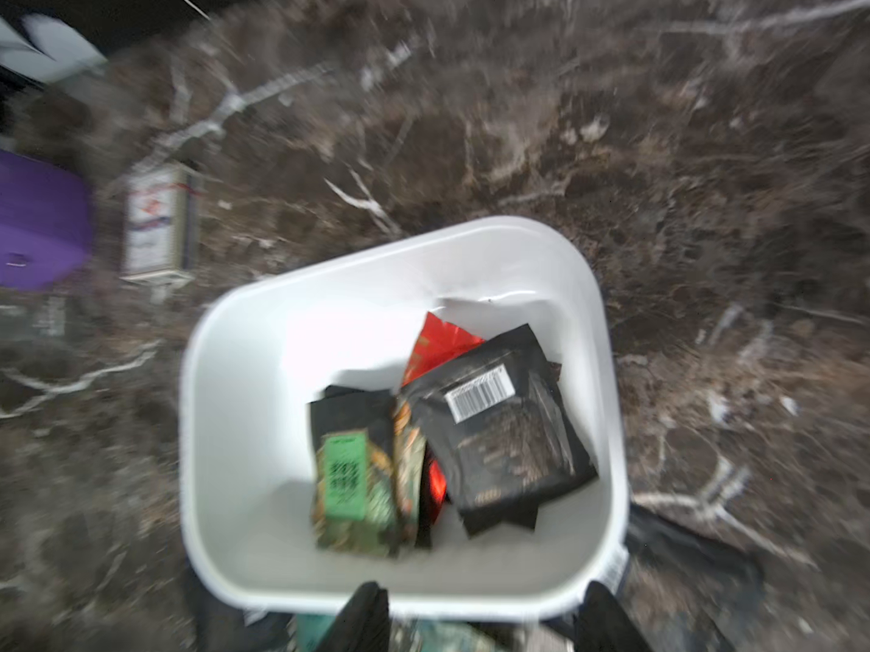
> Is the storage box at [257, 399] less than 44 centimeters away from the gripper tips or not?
yes
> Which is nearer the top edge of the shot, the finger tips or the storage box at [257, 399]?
the storage box at [257, 399]
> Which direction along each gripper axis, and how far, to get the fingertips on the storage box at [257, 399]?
left: 14.9 centimeters, down: 5.7 centimeters, forward: 17.3 centimeters
